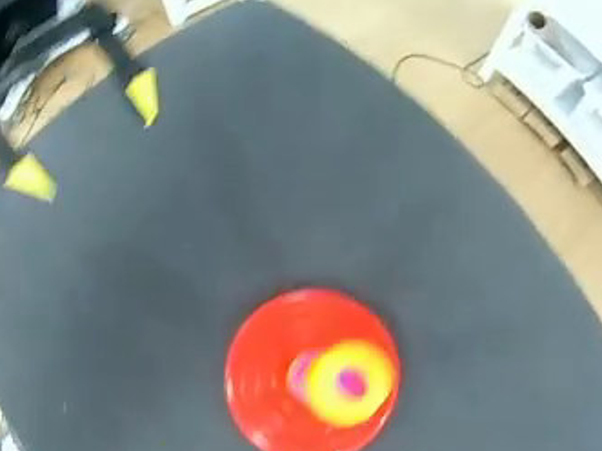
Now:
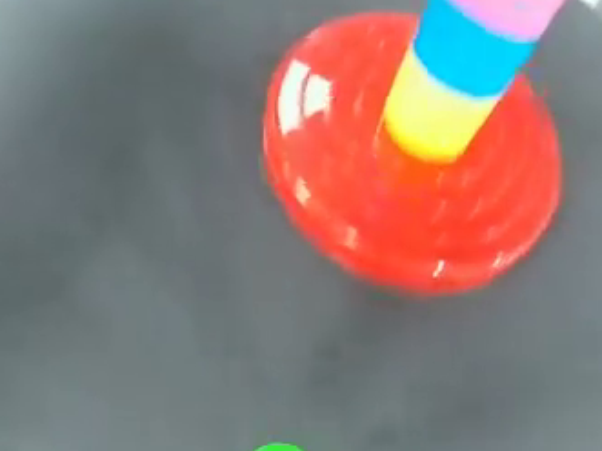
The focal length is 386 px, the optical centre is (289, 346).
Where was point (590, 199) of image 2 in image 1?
[432, 403]
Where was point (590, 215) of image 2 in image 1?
[429, 415]
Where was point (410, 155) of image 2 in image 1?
[302, 405]
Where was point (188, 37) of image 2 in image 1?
[184, 284]
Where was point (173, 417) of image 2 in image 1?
out of view
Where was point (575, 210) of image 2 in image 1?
[417, 413]
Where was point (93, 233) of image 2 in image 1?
[137, 418]
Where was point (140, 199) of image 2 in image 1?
[163, 404]
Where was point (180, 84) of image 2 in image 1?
[181, 328]
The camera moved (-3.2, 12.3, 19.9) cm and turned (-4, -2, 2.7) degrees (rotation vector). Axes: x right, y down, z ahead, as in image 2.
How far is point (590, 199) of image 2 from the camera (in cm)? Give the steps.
Match in image 1: (432, 403)
Lens distortion: too large to triangulate
Estimated depth ≈ 18.1 cm
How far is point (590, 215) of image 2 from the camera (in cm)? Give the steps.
Match in image 1: (429, 415)
Lens distortion: too large to triangulate
Estimated depth ≈ 18.2 cm
